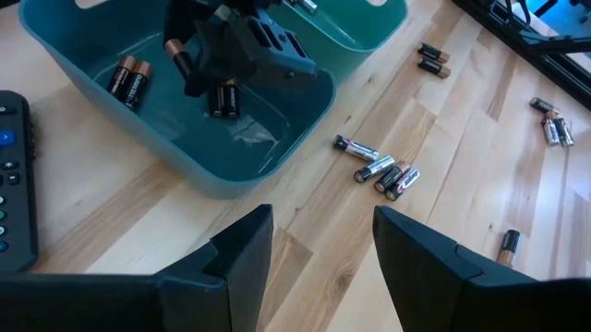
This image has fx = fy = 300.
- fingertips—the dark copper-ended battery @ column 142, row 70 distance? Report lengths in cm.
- The gap is 24.8 cm.
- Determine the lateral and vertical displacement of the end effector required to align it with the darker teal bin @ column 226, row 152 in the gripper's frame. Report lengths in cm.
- Aligning the claw with the darker teal bin @ column 226, row 152 in the gripper frame takes 7.7 cm to the left and 2.4 cm down.
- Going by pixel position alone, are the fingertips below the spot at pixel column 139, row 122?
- Yes.
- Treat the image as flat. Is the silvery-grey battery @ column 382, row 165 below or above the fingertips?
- The silvery-grey battery @ column 382, row 165 appears above the fingertips in the image.
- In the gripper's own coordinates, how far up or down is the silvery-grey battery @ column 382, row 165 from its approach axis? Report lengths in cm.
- For the arm to point straight at the silvery-grey battery @ column 382, row 165, its up/down shift in the end effector's frame is 5.0 cm down.
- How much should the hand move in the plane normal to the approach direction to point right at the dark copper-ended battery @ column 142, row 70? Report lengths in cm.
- The gripper should go 15.3 cm to the left and 4.8 cm up.
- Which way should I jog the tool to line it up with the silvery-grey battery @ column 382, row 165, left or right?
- Right for the silvery-grey battery @ column 382, row 165.
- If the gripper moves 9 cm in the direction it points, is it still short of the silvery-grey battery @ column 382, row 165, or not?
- Yes.
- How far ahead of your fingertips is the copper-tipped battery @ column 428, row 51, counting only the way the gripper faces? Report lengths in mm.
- Roughly 383 mm ahead of the tips.
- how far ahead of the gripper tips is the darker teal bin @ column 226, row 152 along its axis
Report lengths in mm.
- That'd be 169 mm.
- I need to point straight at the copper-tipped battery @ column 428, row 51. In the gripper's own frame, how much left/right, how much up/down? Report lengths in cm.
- The sideways and vertical offset from the gripper's axis to the copper-tipped battery @ column 428, row 51 is 18.3 cm to the right and 7.1 cm up.
